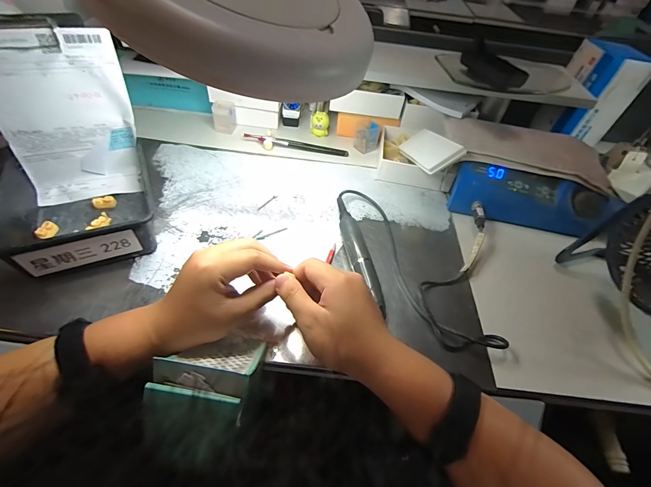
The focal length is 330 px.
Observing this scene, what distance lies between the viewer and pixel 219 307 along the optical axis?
0.964ft

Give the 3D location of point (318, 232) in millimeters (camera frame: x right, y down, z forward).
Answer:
(-10, -16, 468)

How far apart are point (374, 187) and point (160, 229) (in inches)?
13.04

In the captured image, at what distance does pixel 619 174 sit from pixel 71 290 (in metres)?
0.933

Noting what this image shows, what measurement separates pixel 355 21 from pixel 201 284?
0.858 feet

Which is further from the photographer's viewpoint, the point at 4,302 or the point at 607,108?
the point at 607,108

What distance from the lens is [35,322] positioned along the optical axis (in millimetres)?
386

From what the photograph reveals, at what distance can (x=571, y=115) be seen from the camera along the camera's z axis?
0.612 meters

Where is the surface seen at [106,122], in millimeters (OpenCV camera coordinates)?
(-298, -164, 443)

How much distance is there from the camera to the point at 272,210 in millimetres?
494

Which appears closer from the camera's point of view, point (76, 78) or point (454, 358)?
point (454, 358)

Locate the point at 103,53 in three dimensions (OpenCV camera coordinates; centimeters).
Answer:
(-27.6, -23.6, 40.5)

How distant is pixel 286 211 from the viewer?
19.53 inches

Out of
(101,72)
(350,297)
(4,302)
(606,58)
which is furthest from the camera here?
(606,58)

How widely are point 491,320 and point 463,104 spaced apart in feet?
1.263

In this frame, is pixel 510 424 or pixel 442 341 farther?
pixel 442 341

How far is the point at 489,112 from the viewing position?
0.629 metres

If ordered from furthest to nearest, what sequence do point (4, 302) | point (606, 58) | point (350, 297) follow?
point (606, 58) → point (4, 302) → point (350, 297)

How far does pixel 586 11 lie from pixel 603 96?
76.04 inches

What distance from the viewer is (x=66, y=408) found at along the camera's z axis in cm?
25.6

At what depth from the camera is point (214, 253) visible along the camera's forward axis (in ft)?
0.992

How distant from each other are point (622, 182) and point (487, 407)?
2.006 ft

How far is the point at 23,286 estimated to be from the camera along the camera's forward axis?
34.9 centimetres
